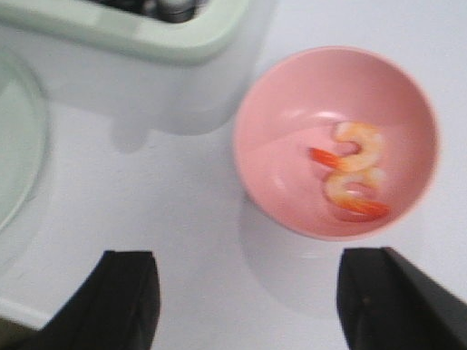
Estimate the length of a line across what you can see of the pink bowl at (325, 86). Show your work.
Real size ≈ 13.1 cm
Edge pixels: (266, 73), (405, 212)
Apparent size = √((405 − 266)² + (212 − 73)²) = 197 px
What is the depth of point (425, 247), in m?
0.332
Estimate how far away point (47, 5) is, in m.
0.325
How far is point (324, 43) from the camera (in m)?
0.387
